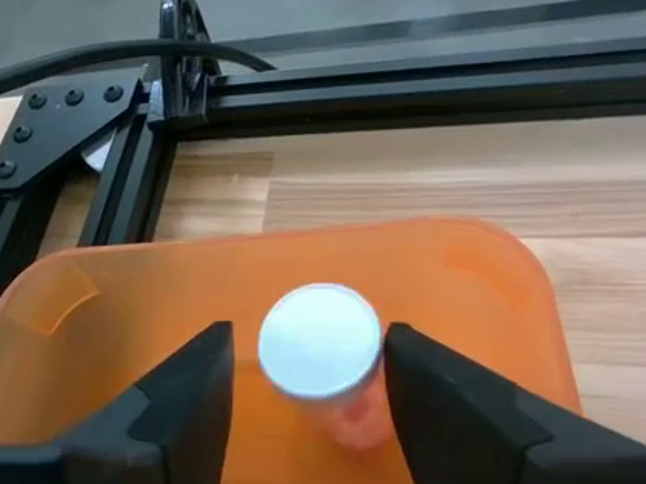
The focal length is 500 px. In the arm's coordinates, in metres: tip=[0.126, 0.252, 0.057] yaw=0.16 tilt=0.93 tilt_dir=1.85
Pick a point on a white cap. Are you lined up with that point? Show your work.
White cap: at (317, 340)
Going straight down, the gripper lands at: (310, 343)
Gap right in the image ≈ 0.003 m
Gap up in the image ≈ -0.002 m
Image right, in the arm's axes = (cos(yaw), sin(yaw)) = (cos(0.16), sin(0.16)) = (0.987, 0.159)
Image up, in the arm's axes = (-sin(yaw), cos(yaw)) = (-0.159, 0.987)
Move = gap right × image right + gap up × image up = 0.003 × (0.987, 0.159) + (-0.002) × (-0.159, 0.987) = (0.003, -0.001) m
Goal = tip + move = (0.126, 0.252) + (0.003, -0.001) = (0.129, 0.251) m
Length of the move = √(0.003² + (-0.001)²) = 0.003 m
Lined up (within 0.02 m)? 0.003 < 0.02, so yes
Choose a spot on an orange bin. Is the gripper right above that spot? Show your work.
Orange bin: at (153, 308)
Going straight down, the gripper lands at: (310, 343)
Gap right in the image ≈ -0.046 m
Gap up in the image ≈ 0.023 m
Image right, in the arm's axes = (cos(yaw), sin(yaw)) = (cos(0.16), sin(0.16)) = (0.987, 0.159)
Image up, in the arm's axes = (-sin(yaw), cos(yaw)) = (-0.159, 0.987)
Move = gap right × image right + gap up × image up = -0.046 × (0.987, 0.159) + 0.023 × (-0.159, 0.987) = (-0.049, 0.015) m
Goal = tip + move = (0.126, 0.252) + (-0.049, 0.015) = (0.077, 0.267) m
Length of the move = √((-0.049)² + 0.015²) = 0.051 m
Lined up (within 0.02 m)? 0.051 ≥ 0.02, so no
